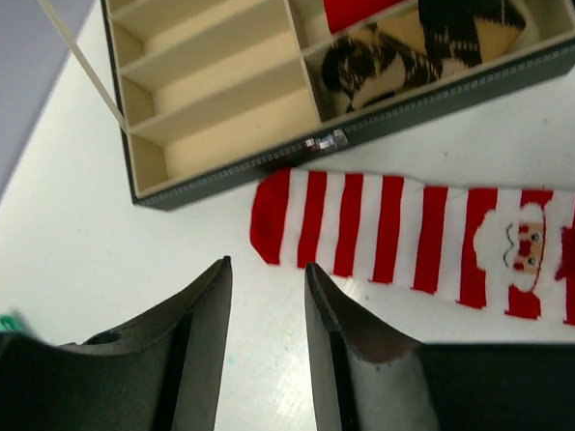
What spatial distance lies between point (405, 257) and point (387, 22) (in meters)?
0.162

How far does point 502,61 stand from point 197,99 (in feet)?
0.714

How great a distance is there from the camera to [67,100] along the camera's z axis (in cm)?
42.3

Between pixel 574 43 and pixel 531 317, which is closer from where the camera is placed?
pixel 574 43

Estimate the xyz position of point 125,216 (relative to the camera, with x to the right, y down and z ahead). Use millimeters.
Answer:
(-162, 2, 375)

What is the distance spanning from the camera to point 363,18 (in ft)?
0.906

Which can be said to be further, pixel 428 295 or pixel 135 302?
pixel 135 302

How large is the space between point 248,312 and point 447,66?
23.7 cm

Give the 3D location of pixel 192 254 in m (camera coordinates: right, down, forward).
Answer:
(-0.087, 0.036, 0.344)

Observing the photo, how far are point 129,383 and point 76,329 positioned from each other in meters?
0.391

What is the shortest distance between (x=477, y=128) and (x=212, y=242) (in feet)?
0.765

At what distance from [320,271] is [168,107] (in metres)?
0.296

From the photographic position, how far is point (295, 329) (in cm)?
30.5

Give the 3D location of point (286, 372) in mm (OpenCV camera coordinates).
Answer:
(-1, 127, 303)

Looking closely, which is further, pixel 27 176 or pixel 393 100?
pixel 27 176

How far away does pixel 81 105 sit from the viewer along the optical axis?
16.29 inches

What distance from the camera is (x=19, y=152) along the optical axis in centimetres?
43.8

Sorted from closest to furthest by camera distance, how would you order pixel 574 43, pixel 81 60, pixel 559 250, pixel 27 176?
pixel 574 43 < pixel 559 250 < pixel 81 60 < pixel 27 176

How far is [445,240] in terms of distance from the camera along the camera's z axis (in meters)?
0.261

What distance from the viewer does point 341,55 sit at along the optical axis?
27.2 cm

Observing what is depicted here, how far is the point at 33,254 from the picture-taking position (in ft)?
1.351

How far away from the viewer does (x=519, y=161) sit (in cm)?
26.7

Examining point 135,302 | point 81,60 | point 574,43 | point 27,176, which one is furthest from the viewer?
point 27,176
